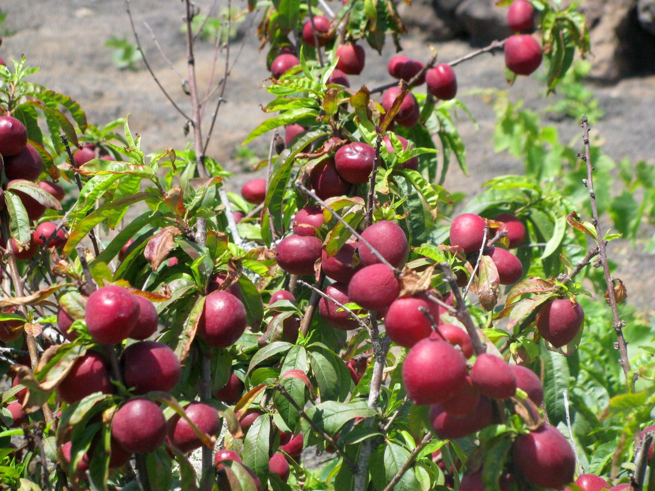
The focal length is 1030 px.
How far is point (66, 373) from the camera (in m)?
0.84
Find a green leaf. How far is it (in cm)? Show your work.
Pixel: (98, 219)
Edges: (63, 246), (146, 192)
Apparent span = sqrt((146 - 63)^2 + (246 - 192)^2) = 99 px
Physical span ≈ 9.8 cm
Depth = focal length * physical span / apparent span = 1030 * 9.8 / 99 = 102.0 cm
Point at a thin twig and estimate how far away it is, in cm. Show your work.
Pixel: (603, 261)
Edges: (582, 115), (629, 390)
Apparent span = sqrt((629 - 582)^2 + (390 - 115)^2) = 279 px
Physical span ≈ 26.9 cm
Depth = focal length * physical span / apparent span = 1030 * 26.9 / 279 = 99.3 cm
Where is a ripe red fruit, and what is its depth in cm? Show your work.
Pixel: (433, 371)
Edges: (415, 403), (448, 343)
Apparent span = sqrt((448 - 415)^2 + (403 - 343)^2) = 68 px
Physical span ≈ 5.3 cm
Depth = focal length * physical span / apparent span = 1030 * 5.3 / 68 = 80.3 cm
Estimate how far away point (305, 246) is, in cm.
107.8
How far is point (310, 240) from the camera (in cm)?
108.3
